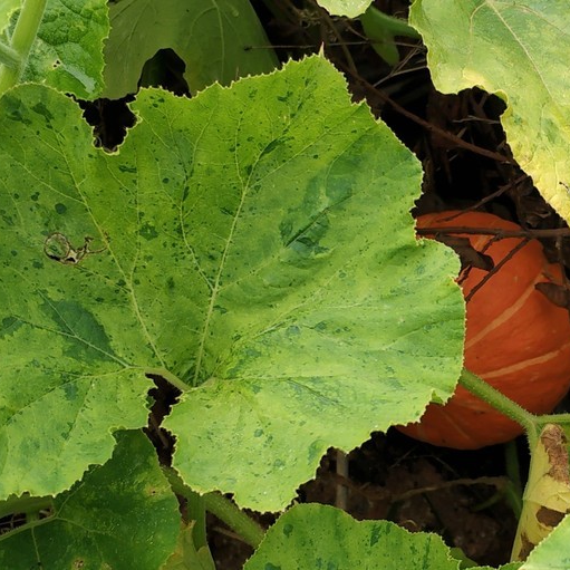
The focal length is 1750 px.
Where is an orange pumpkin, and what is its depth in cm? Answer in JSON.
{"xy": [503, 336], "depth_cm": 145.4}
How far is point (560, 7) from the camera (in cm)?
118.2
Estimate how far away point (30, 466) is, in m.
1.052
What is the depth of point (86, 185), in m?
1.084
